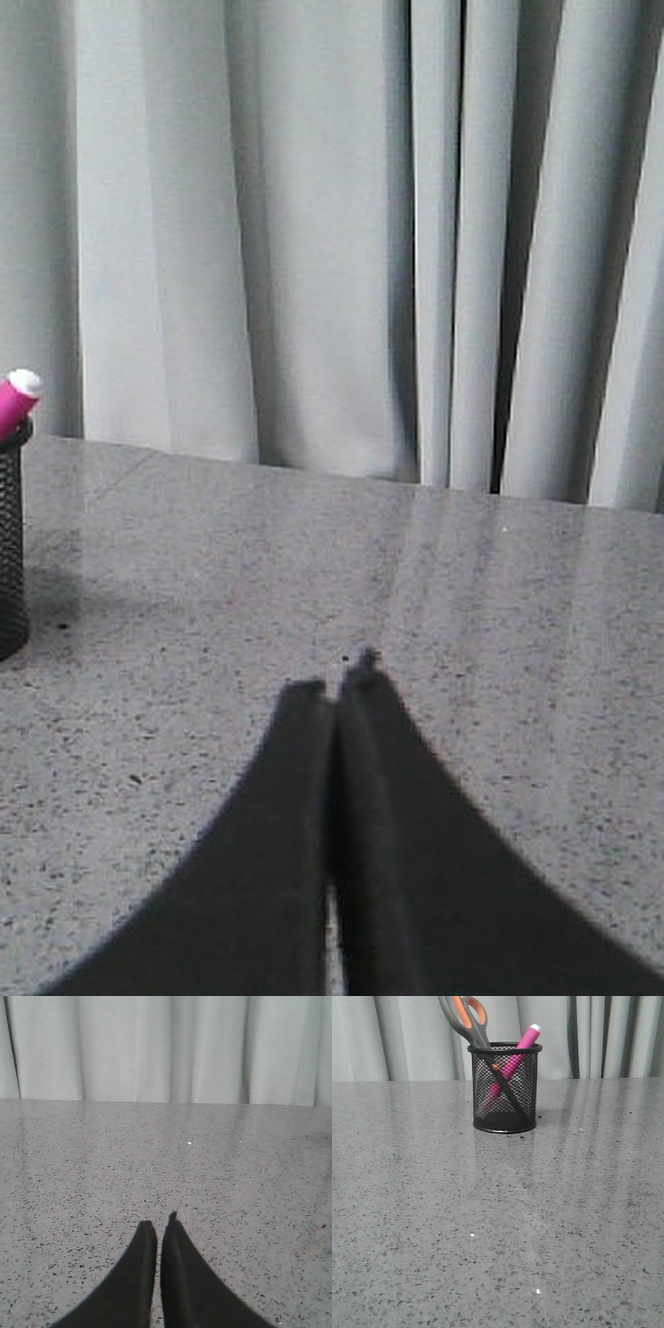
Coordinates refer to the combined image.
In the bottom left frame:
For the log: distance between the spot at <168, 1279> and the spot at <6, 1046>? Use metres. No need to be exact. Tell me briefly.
Between the spot at <168, 1279> and the spot at <6, 1046>, the distance is 0.57 metres.

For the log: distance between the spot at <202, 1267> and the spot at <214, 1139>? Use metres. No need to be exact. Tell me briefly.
Between the spot at <202, 1267> and the spot at <214, 1139>, the distance is 0.39 metres.

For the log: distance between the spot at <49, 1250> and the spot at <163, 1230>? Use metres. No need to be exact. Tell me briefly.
Between the spot at <49, 1250> and the spot at <163, 1230>, the distance is 0.17 metres.

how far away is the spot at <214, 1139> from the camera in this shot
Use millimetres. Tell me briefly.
From the lens, the spot at <214, 1139> is about 469 millimetres away.

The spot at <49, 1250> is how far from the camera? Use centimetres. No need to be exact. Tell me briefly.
The camera sees the spot at <49, 1250> at a depth of 24 centimetres.

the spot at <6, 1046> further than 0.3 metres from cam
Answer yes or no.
yes

